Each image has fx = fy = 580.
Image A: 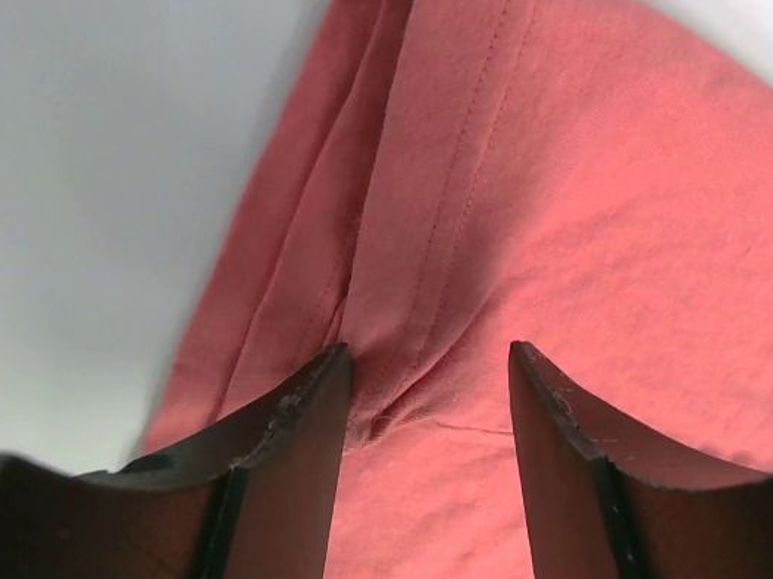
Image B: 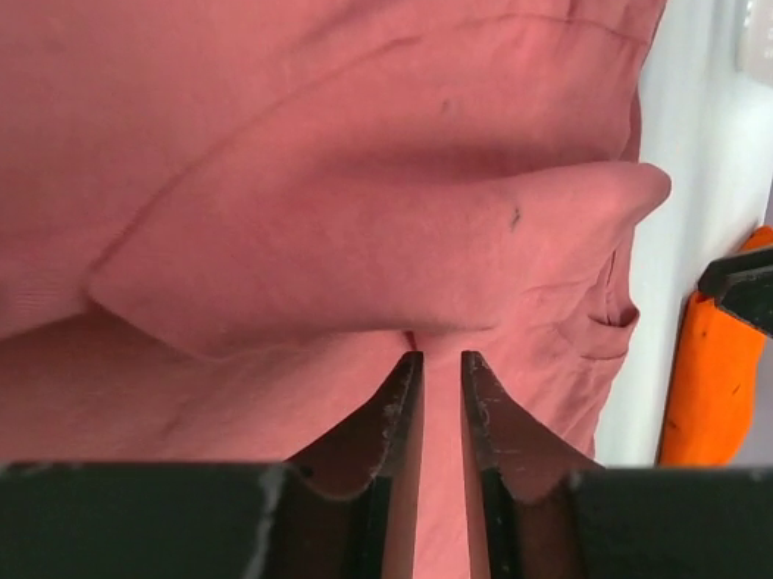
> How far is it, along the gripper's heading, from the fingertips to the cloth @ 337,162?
25 millimeters
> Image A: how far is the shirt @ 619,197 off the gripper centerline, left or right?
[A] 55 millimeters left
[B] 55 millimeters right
B
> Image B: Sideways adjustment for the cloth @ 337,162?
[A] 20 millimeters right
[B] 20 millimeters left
B
